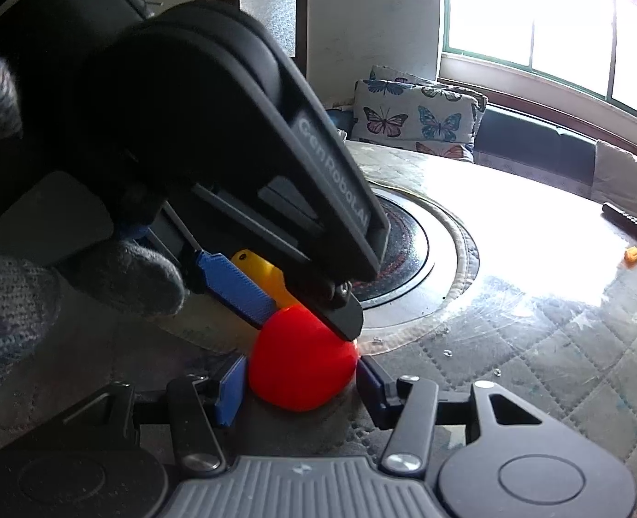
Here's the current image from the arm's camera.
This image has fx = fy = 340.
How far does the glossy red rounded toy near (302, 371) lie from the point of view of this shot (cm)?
Maybe 12.8 cm.
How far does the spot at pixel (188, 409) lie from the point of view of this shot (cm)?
Maybe 7.2 cm.
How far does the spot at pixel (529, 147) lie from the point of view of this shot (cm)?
Maybe 144.7 cm.
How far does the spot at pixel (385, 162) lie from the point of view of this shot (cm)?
Maybe 50.2 cm.
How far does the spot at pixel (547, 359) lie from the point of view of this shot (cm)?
Maybe 18.6 cm.
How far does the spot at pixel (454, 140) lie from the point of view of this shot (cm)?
Maybe 140.9 cm.
